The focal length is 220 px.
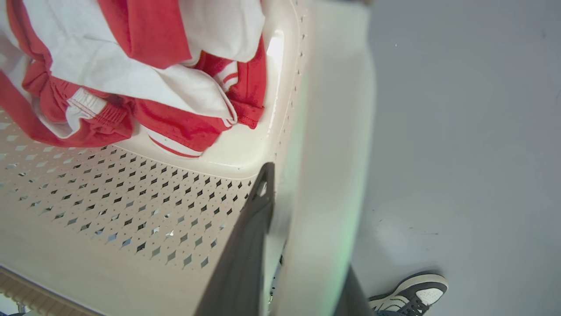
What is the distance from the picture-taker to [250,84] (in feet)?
0.65

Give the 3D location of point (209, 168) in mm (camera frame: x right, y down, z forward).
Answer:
(-74, 14, 235)

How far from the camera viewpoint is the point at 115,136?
205 millimetres

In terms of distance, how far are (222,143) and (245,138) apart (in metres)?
0.03

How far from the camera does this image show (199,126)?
0.678 ft

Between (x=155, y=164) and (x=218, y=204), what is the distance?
3.20 inches

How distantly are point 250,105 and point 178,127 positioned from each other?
7.0 centimetres

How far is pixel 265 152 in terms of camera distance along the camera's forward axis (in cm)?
22.6

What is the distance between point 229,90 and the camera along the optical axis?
197 millimetres

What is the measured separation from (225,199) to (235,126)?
2.98 inches

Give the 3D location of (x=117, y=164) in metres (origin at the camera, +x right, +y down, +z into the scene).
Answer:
(-0.167, 0.008, 0.223)

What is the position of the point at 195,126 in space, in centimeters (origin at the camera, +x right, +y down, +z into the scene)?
(-7.9, -2.8, 20.6)

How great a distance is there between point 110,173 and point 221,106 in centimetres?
14.1

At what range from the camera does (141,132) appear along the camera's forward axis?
21.7cm

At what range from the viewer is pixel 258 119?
0.21m

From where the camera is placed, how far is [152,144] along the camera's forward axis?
221 millimetres

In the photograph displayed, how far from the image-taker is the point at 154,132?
20.5 centimetres
